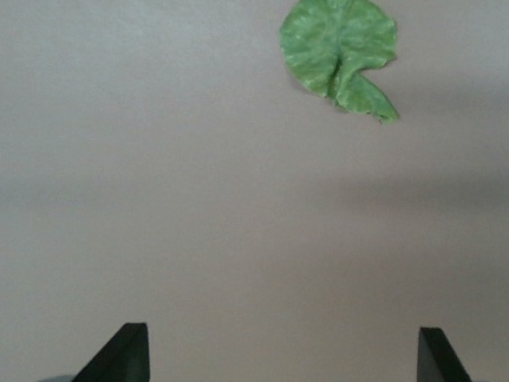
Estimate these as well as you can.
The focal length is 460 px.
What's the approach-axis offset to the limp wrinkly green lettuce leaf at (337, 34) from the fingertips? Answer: 0.299 m
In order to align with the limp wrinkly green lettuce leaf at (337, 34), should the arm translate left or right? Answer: right
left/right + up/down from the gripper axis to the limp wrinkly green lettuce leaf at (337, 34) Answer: 0.033 m right, then 0.175 m up
